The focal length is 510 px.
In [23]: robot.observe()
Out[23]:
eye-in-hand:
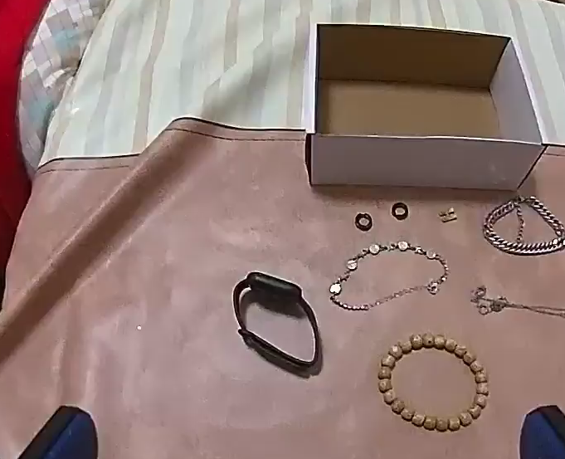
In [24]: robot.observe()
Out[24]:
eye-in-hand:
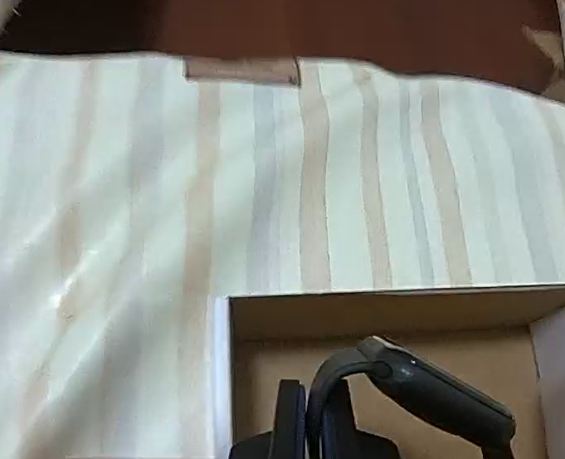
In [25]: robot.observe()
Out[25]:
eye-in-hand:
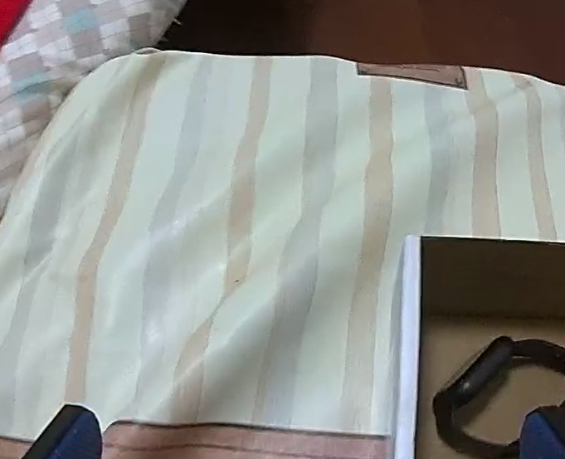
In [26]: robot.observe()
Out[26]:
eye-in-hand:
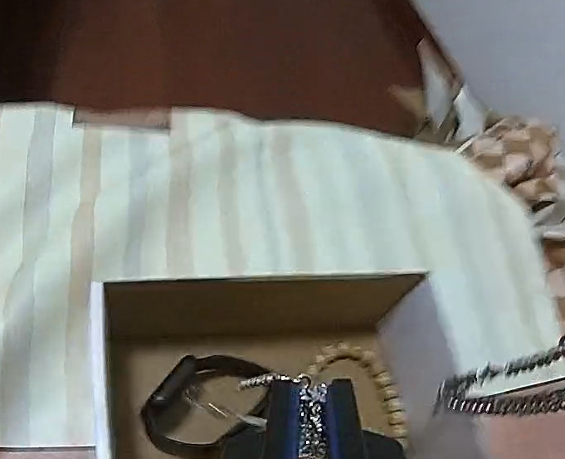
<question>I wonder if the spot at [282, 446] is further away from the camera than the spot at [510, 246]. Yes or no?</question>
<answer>No</answer>
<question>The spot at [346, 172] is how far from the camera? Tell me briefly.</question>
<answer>39.3 cm, roughly.</answer>
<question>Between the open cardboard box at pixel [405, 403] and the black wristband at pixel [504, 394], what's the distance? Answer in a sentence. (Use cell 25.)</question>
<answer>The distance is about 8.9 cm.</answer>
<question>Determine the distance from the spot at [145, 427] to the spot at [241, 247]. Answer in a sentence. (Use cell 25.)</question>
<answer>The distance is about 10.4 cm.</answer>
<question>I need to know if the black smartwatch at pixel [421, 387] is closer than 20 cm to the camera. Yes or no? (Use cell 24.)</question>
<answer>Yes</answer>
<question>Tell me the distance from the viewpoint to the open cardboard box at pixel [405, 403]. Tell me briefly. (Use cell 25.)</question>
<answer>Close to 14.8 cm.</answer>
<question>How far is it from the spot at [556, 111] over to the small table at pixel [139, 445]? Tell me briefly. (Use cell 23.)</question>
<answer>~47.0 cm</answer>
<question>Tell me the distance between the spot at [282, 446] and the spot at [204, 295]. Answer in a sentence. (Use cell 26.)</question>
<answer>That's roughly 15.6 cm.</answer>
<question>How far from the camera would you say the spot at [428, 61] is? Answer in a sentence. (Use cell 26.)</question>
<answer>It's 91.3 cm away.</answer>
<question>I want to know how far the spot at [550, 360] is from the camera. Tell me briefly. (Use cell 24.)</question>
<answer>Approximately 23.7 cm.</answer>
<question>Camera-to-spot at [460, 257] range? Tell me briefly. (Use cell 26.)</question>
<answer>Roughly 37.8 cm from the viewpoint.</answer>
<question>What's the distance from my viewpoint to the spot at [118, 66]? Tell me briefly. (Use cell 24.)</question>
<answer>Around 31.1 cm.</answer>
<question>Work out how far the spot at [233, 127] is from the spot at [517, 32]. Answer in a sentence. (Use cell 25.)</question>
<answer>It comes to 98.6 cm.</answer>
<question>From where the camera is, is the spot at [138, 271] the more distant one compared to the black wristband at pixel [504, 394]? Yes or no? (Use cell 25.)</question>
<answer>Yes</answer>
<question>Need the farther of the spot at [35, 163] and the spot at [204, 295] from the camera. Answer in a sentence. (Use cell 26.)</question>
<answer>I think the spot at [35, 163].</answer>
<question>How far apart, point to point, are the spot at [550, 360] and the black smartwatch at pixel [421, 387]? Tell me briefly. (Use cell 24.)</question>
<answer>Roughly 18.5 cm.</answer>
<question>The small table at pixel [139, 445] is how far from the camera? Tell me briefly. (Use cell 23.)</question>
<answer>32.6 cm from the camera.</answer>
